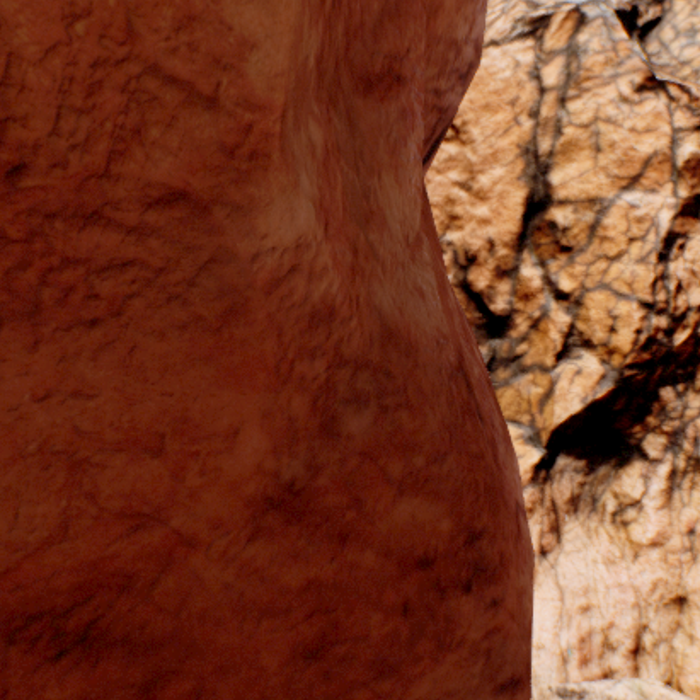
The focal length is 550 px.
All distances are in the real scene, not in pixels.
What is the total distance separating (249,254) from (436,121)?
2.74m

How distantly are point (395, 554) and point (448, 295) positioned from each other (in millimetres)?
1664

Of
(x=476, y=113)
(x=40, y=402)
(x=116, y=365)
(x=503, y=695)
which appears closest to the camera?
(x=40, y=402)

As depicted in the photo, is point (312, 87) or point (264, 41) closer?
point (264, 41)

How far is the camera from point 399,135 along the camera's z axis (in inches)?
103

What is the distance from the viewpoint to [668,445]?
717 inches

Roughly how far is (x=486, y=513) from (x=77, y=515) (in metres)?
2.05

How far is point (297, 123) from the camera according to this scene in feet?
5.29

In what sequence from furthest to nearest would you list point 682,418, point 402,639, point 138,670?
point 682,418 > point 402,639 > point 138,670

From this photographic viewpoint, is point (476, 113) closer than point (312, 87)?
No

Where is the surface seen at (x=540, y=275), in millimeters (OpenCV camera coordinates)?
(6598, -2614, 18953)

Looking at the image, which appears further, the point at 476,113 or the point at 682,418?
the point at 476,113

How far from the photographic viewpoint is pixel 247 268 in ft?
4.95

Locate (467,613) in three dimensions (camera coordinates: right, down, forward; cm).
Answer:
(59, 133, 278)

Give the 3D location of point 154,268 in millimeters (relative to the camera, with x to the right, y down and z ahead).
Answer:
(-488, -204, 1345)

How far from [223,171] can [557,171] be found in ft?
64.1

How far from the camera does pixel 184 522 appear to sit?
164 centimetres

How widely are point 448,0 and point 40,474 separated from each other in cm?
304

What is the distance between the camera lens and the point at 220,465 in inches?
65.5

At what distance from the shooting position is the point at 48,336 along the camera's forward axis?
4.08 ft

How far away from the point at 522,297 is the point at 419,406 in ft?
58.7

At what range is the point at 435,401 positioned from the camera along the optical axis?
2.62m

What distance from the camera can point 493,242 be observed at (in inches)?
778
